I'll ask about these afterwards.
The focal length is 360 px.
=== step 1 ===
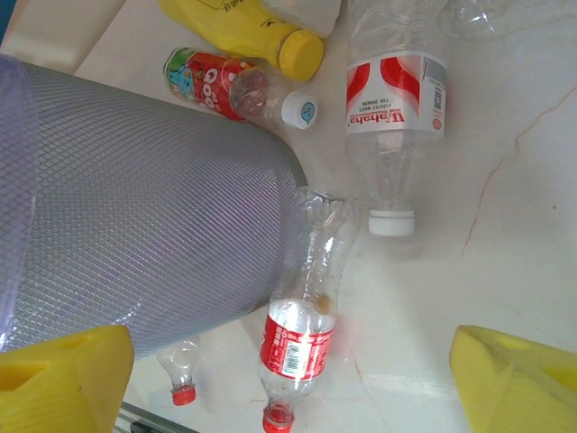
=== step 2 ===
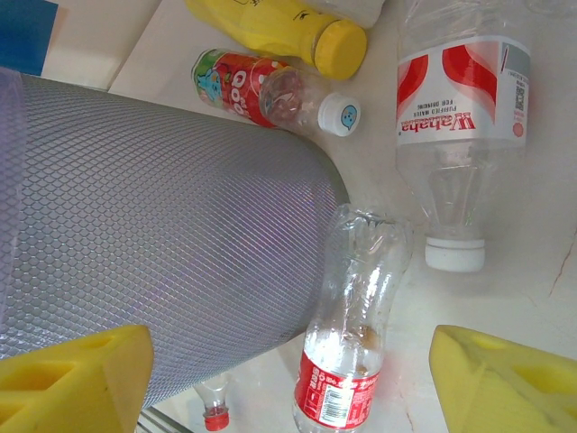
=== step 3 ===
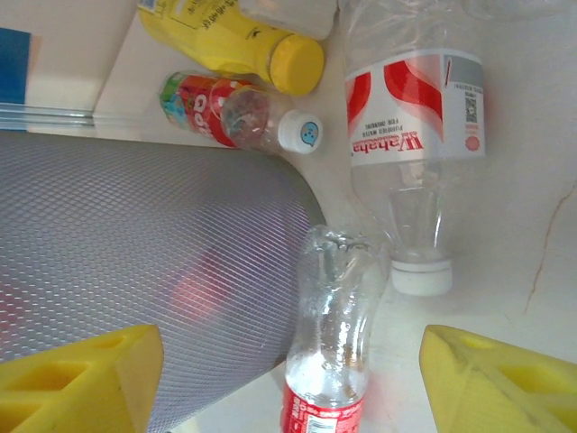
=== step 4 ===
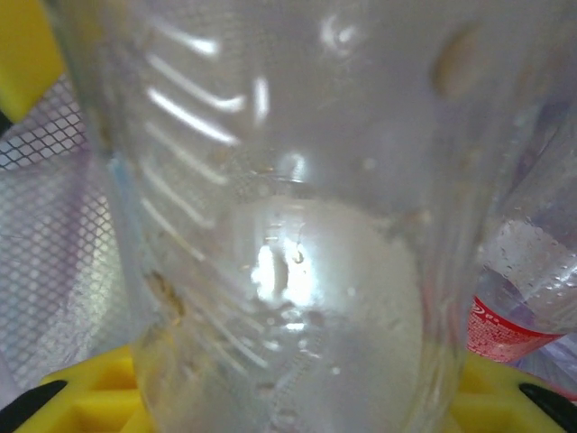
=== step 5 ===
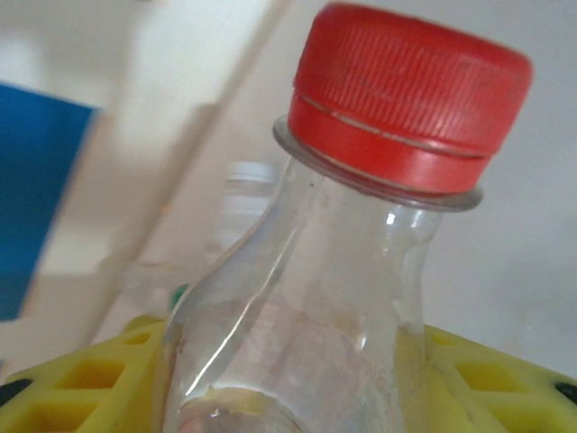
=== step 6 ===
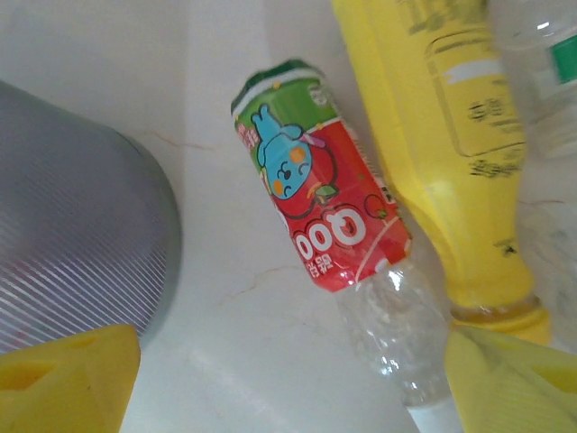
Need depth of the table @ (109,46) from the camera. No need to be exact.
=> about 311 mm
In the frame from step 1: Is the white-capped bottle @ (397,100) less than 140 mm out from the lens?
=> no
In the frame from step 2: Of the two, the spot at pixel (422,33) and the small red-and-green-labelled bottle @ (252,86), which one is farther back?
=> the small red-and-green-labelled bottle @ (252,86)
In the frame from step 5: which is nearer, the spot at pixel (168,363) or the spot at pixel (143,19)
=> the spot at pixel (168,363)
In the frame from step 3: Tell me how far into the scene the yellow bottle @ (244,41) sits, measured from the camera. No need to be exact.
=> about 274 mm
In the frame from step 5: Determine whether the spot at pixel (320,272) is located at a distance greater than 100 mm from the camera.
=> no
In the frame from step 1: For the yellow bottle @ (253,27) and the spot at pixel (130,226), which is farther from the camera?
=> the yellow bottle @ (253,27)
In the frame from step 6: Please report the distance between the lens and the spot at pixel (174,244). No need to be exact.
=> about 266 mm
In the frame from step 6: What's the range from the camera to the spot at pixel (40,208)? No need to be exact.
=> about 175 mm
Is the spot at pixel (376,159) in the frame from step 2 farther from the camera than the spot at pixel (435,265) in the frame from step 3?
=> yes
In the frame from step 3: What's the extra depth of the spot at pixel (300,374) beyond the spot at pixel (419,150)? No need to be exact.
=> about 89 mm
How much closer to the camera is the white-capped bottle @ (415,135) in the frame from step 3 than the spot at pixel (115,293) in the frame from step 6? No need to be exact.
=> 57 mm
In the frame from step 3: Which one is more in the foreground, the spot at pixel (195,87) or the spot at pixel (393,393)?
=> the spot at pixel (393,393)
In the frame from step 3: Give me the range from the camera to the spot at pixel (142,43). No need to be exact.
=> about 549 mm
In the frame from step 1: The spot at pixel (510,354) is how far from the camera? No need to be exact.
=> about 74 mm
